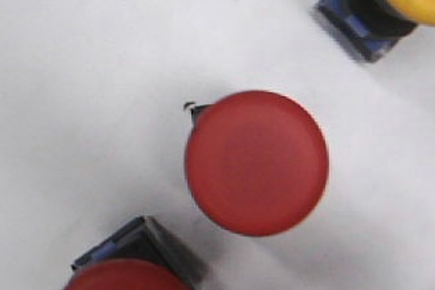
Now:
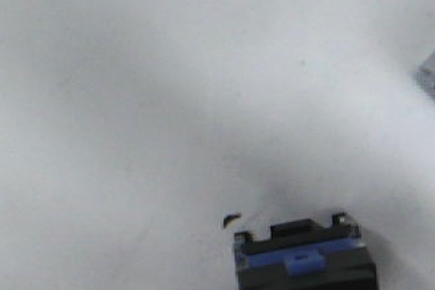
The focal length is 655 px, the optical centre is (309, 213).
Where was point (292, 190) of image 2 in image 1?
[230, 87]
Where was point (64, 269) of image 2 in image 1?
[71, 135]
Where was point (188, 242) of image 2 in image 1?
[157, 121]
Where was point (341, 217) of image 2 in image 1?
hidden
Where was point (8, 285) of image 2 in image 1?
[31, 145]
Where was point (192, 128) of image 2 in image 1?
[162, 40]
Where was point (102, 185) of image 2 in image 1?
[100, 76]
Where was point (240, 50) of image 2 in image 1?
out of view
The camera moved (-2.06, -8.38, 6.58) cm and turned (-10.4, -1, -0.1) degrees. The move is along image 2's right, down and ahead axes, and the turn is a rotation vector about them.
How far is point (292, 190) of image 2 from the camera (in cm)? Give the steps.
In image 1: (230, 87)
Lens distortion: small
Without the rotation = (230, 87) rotated by (10.4, 1, 0.1) degrees = (238, -42)
Parallax in y = -42 − 190 = -232 px
Pixels from centre = -42 − 213 = -255 px
Depth = (focal length × move down − pixels from centre × move ahead) / parallax = (655 × (-8.38) − (-255) × 6.58) / (-232) = (-5488.9 − (-1677.9)) / (-232) = -3811 / (-232) = 16.4 cm
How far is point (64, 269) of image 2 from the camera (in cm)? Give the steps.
In image 1: (71, 135)
Lens distortion: small
Without the rotation = (71, 135) rotated by (10.4, 1, 0.1) degrees = (75, 11)
Parallax in y = 11 − 269 = -258 px
Pixels from centre = 11 − 213 = -202 px
Depth = (focal length × move down − pixels from centre × move ahead) / parallax = (655 × (-8.38) − (-202) × 6.58) / (-258) = (-5488.9 − (-1329.16)) / (-258) = -4159.74 / (-258) = 16.1 cm
